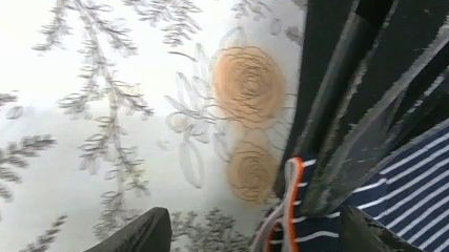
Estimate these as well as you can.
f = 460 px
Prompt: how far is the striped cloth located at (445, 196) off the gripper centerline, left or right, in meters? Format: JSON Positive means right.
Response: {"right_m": 0.102}

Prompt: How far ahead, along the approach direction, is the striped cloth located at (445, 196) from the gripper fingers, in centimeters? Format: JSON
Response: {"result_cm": 6.0}

